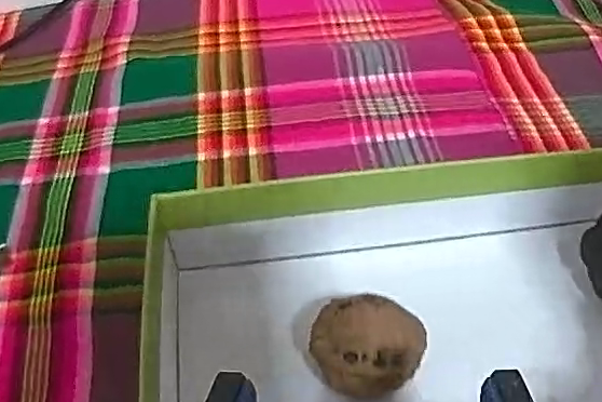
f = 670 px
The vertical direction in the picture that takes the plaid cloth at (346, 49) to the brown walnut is down.
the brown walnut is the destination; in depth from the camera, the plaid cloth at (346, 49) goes closer
